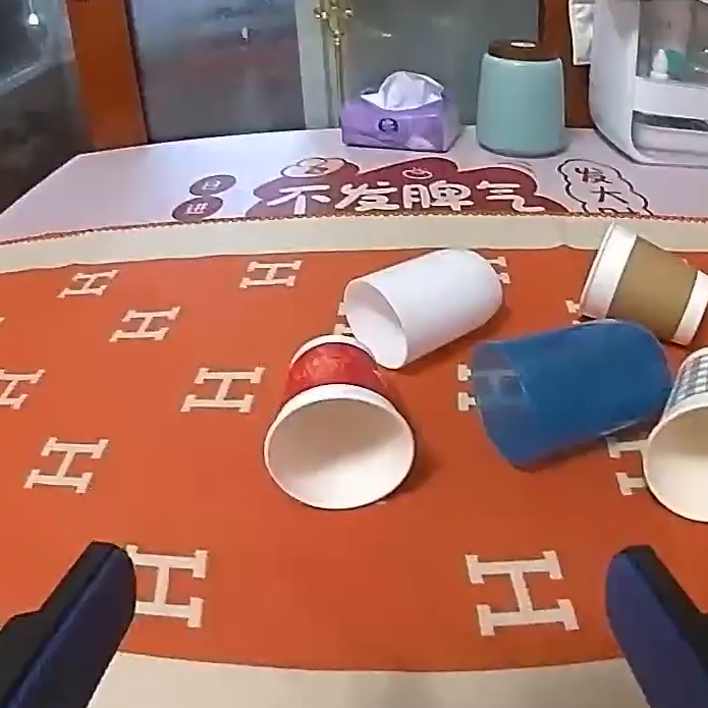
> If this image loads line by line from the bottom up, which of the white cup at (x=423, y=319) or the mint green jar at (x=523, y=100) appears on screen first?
The white cup
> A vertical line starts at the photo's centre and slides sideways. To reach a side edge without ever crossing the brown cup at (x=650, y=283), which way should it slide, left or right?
Left
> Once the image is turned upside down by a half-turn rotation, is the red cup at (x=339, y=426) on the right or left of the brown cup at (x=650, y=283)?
Right
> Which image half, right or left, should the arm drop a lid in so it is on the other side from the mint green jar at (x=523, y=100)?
Left
